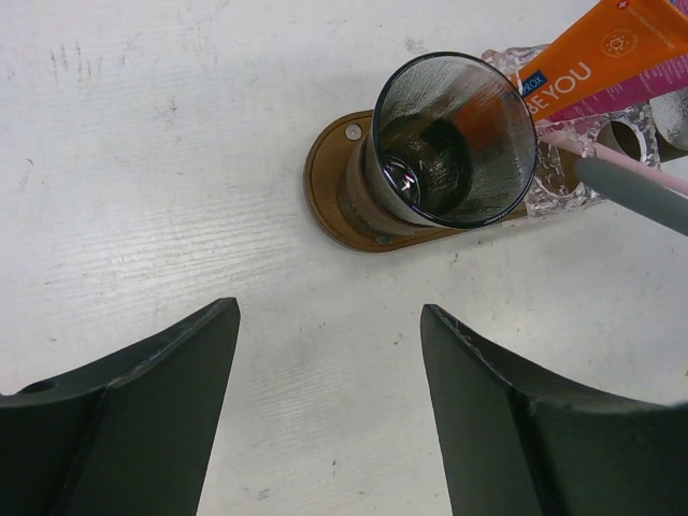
I'd like the distance from the camera to the surface at x=363, y=144.

In this image, the depth of the surface at x=363, y=144 is roughly 0.221 m.

Camera-to-surface at x=363, y=173 range?

Measured from the camera, the surface at x=363, y=173 is 0.222 m away.

Checking: how far is the surface at x=415, y=257 from my camera right now?

The distance from the camera to the surface at x=415, y=257 is 0.330 m.

In this picture, how far from the camera is the surface at x=554, y=403?

The surface at x=554, y=403 lies at roughly 0.064 m from the camera.

At what distance from the camera does the surface at x=233, y=155 appear?

From the lens, the surface at x=233, y=155 is about 0.299 m away.

How far back from the lens is the surface at x=19, y=80?

From the lens, the surface at x=19, y=80 is about 0.268 m away.

How far away does the surface at x=332, y=439 sit from the point where this was shot?

Seen from the camera, the surface at x=332, y=439 lies at a depth of 0.307 m.

I'm wondering how far the surface at x=233, y=155 is from the surface at x=19, y=80.

Between the surface at x=19, y=80 and the surface at x=233, y=155, the distance is 0.140 m.

